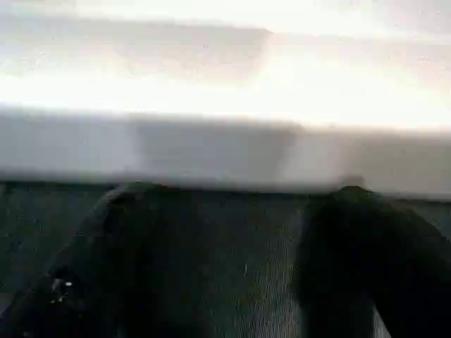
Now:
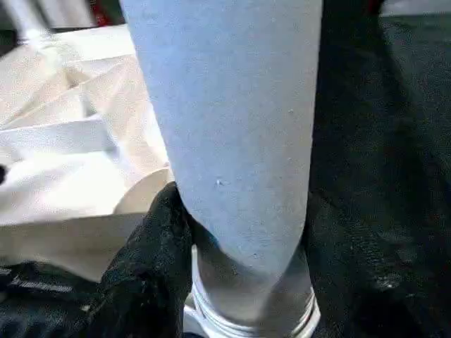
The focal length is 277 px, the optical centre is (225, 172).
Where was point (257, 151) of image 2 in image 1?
moved
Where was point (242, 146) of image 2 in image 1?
moved
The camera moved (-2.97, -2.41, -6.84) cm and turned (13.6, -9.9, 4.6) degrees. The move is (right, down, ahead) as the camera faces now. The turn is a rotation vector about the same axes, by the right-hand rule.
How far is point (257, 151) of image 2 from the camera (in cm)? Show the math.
In image 1: it moved, so can't triangulate
Estimated depth ≈ 6.6 cm
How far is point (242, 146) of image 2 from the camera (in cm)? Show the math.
In image 1: it moved, so can't triangulate
Estimated depth ≈ 6.5 cm
